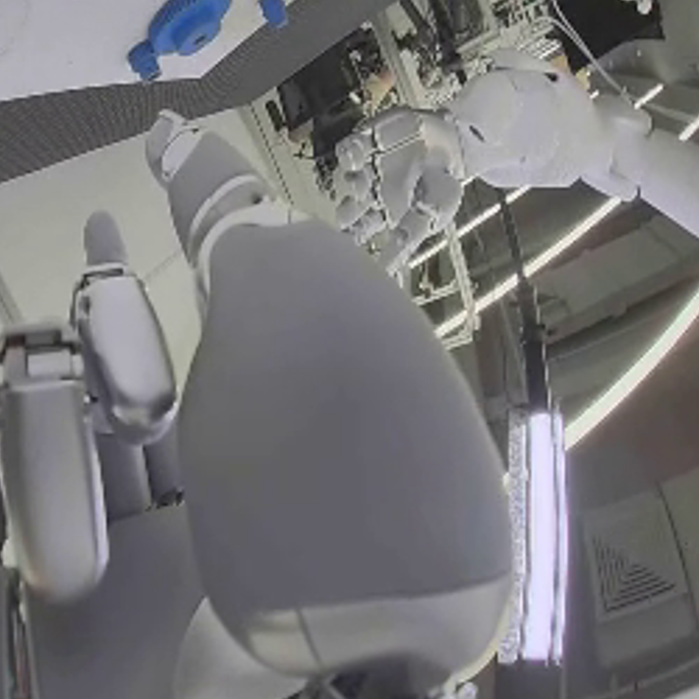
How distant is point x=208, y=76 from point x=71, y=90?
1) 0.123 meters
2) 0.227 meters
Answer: 2
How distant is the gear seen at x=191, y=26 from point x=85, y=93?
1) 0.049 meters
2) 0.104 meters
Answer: 2
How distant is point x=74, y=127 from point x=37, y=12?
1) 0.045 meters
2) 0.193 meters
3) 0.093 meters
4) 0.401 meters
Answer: 2
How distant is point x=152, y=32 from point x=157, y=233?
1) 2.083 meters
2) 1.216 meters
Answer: 2
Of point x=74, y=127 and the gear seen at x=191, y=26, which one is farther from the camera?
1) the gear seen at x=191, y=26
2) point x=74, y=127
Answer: 2
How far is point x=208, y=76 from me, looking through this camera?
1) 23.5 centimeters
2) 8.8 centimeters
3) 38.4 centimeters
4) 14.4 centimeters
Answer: 3
